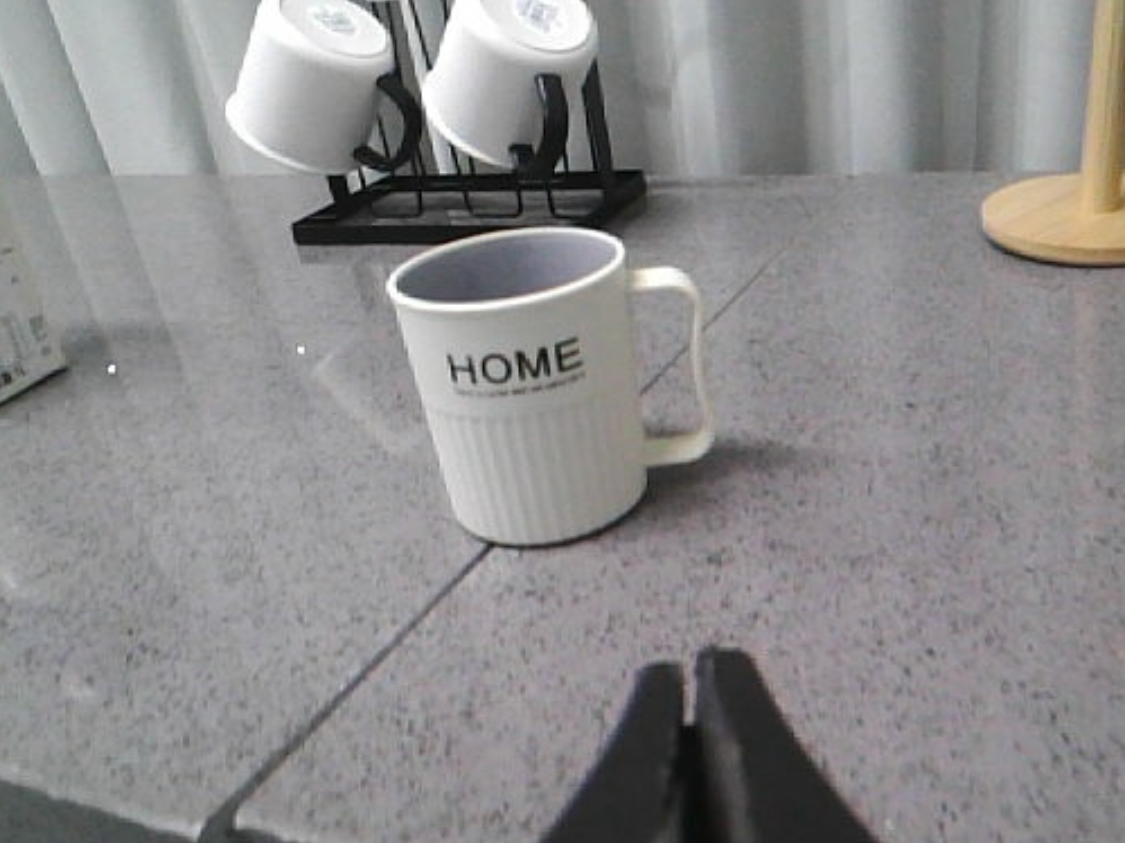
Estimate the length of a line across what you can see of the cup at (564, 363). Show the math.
Actual size ~ 11.4 cm
Opposite edges: (523, 228), (612, 521)
Size in the image = sqrt((612 - 523)**2 + (521 - 228)**2) = 306 px
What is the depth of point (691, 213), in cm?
75.9
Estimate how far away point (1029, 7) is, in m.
0.728
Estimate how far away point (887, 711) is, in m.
0.306
